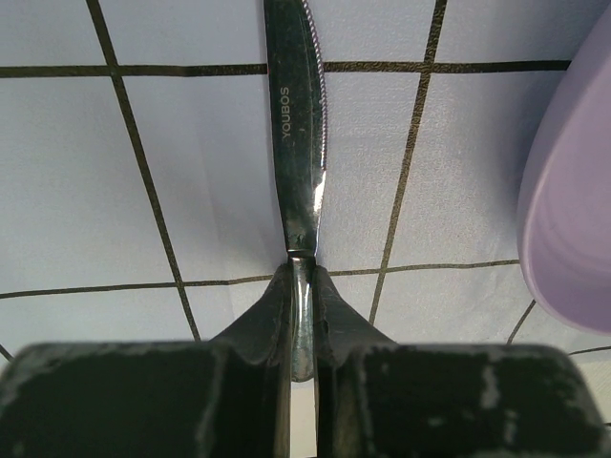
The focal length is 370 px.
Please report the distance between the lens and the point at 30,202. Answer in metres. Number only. 0.116
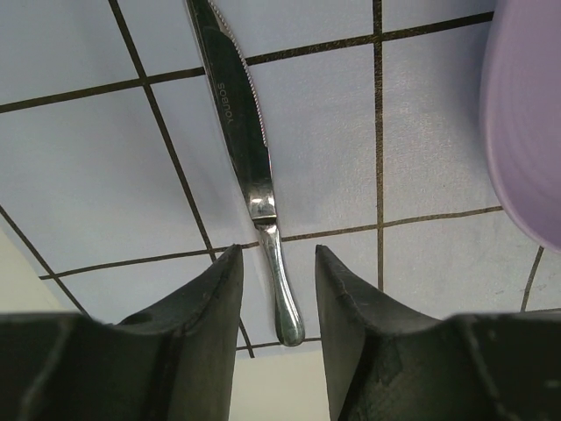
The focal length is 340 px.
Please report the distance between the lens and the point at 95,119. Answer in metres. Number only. 0.129
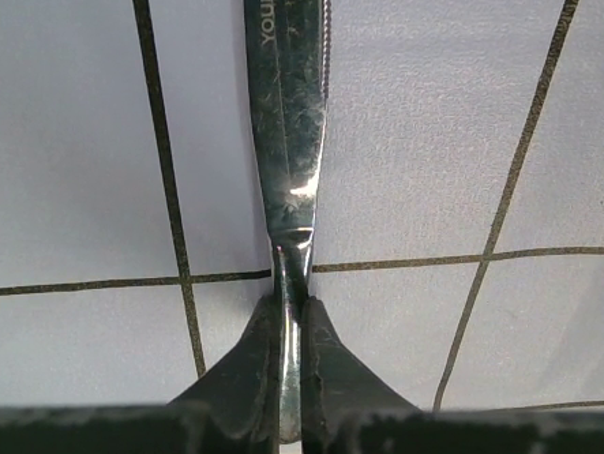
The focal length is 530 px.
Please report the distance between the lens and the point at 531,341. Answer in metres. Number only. 0.177
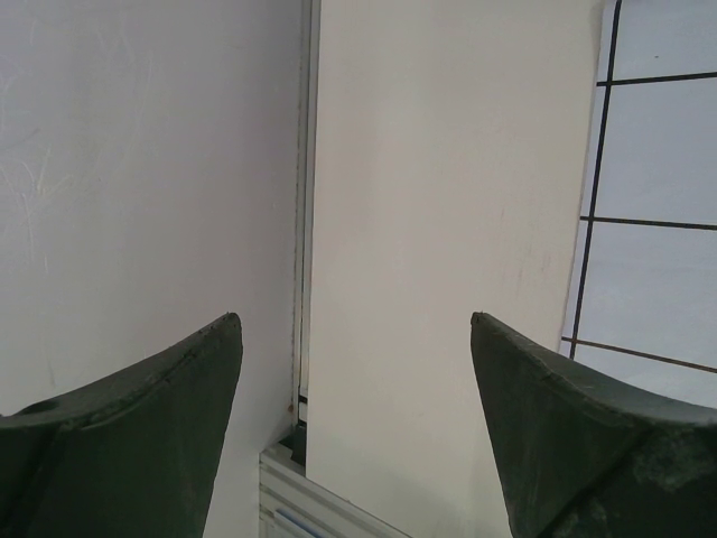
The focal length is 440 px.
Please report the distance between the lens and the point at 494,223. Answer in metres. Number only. 0.318
